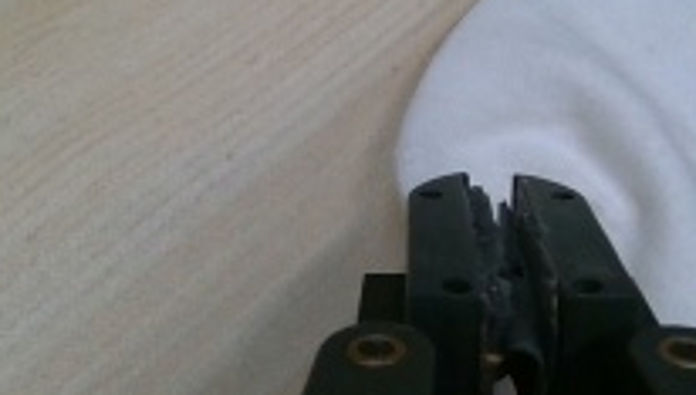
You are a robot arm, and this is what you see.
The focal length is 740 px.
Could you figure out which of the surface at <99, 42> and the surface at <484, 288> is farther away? It's the surface at <99, 42>.
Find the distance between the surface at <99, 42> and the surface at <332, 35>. I'd say 4.1 centimetres.
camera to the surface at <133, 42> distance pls It's 13.5 centimetres away.
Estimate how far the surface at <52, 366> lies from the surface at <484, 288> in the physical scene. It's about 6.8 centimetres.
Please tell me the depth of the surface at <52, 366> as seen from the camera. The camera is 11.2 centimetres from the surface at <52, 366>.
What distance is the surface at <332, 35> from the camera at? 13.8 centimetres.
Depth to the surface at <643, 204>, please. It's roughly 12.5 centimetres from the lens.
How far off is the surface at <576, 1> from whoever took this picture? Maybe 14.4 centimetres.
